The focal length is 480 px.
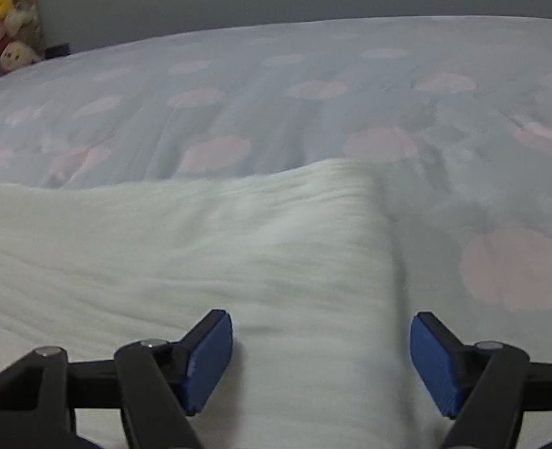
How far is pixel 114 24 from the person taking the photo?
5.756 ft

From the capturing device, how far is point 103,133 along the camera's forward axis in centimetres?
49.5

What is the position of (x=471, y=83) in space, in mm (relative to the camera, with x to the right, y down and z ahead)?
(215, -156, 487)

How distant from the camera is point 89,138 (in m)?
0.491

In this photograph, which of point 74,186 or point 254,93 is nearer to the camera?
point 74,186

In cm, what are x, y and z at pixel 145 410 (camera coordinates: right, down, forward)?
(-2.0, 2.8, 6.8)

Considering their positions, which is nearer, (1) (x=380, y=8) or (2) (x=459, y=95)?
(2) (x=459, y=95)

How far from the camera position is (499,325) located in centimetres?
20.0

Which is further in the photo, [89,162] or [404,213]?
[89,162]

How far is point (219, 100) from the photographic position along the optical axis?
1.753ft

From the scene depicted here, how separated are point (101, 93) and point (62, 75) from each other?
27.9cm

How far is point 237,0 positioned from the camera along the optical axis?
161.4 cm

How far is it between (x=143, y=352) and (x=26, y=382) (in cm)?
2.4

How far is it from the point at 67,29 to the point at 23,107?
54.82 inches

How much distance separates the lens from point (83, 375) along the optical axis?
8.2cm

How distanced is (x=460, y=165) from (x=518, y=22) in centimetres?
65.7

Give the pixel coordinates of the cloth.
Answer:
[125, 262]

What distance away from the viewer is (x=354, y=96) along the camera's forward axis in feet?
1.594

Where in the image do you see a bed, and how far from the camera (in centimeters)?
[524, 107], 41.3 centimeters
